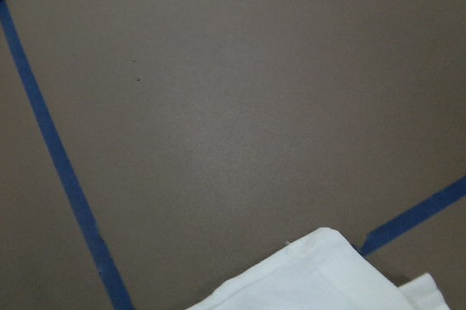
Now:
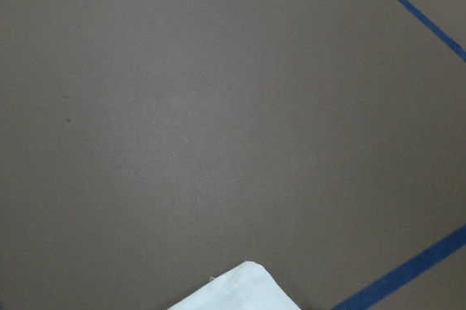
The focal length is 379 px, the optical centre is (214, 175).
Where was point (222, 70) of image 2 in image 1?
[271, 21]
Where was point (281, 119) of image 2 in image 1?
[332, 58]
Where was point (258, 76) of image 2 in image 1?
[306, 23]
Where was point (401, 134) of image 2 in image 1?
[455, 61]
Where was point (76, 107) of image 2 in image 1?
[143, 67]
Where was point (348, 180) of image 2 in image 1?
[403, 106]
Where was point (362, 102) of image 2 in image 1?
[412, 36]
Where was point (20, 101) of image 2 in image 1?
[95, 67]
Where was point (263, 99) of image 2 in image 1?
[313, 43]
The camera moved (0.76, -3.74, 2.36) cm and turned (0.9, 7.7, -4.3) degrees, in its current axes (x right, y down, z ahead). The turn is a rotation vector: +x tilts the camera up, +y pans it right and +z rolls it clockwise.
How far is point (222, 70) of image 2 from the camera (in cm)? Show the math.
Match in image 1: (271, 21)
Lens distortion: small
With the camera's turn undone = (271, 21) rotated by (-0.9, -7.7, 4.3) degrees = (230, 33)
Disparity in y = 33 - 70 = -37 px
Pixels from centre = 33 - 175 = -142 px
Depth = (focal length * move down - pixels from centre * move ahead) / disparity = (379 * (-3.74) - (-142) * 2.36) / (-37) = (-1417.46 - (-335.12)) / (-37) = -1082.34 / (-37) = 29.3 cm
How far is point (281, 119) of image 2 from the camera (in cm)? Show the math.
Match in image 1: (332, 58)
Lens distortion: small
With the camera's turn undone = (332, 58) rotated by (-0.9, -7.7, 4.3) degrees = (286, 75)
Disparity in y = 75 - 119 = -44 px
Pixels from centre = 75 - 175 = -100 px
Depth = (focal length * move down - pixels from centre * move ahead) / disparity = (379 * (-3.74) - (-100) * 2.36) / (-44) = (-1417.46 - (-236)) / (-44) = -1181.46 / (-44) = 26.9 cm
